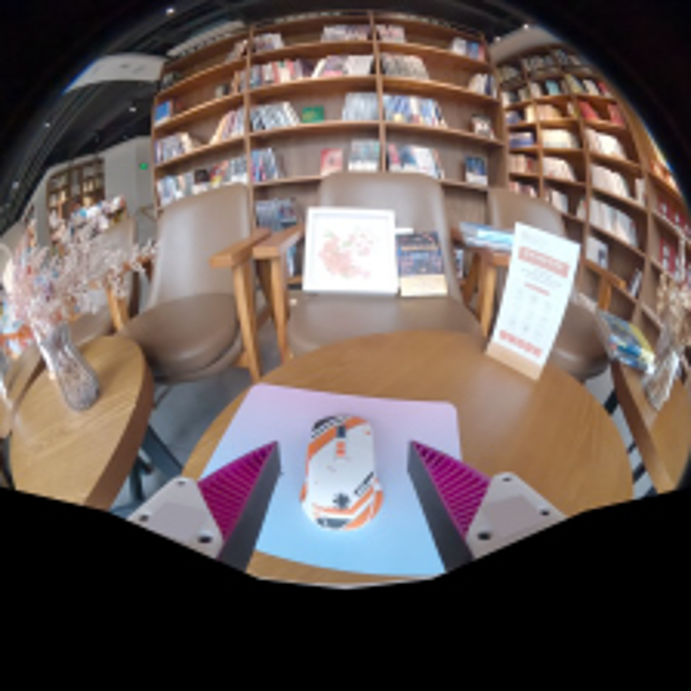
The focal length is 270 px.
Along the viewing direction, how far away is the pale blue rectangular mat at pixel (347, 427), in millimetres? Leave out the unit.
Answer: 252
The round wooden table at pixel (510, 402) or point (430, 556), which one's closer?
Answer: point (430, 556)
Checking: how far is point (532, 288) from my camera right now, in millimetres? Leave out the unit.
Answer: 309
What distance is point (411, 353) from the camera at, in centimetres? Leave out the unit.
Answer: 40.7
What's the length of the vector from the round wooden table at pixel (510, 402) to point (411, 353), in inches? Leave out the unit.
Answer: 6.6
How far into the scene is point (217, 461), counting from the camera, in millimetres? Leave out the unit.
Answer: 249
